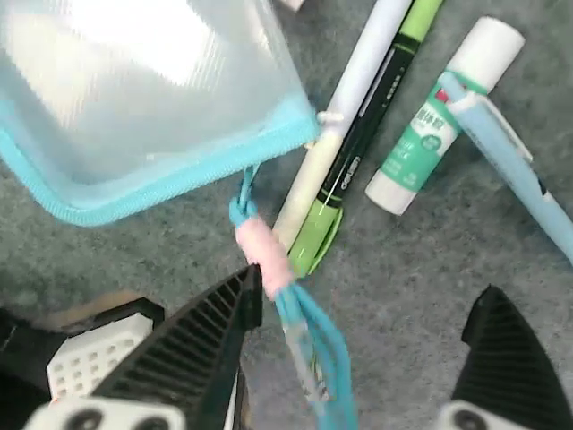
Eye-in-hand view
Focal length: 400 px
depth of pixel 135,117 - 17.5 cm
front-most of pixel 37,297, the white pen at 345,124 - the white pen at 345,124
pixel 170,274 depth (from camera) - 20.6 cm
camera depth of pixel 414,169 - 16.8 cm
estimated depth of pixel 122,248 - 20.1 cm
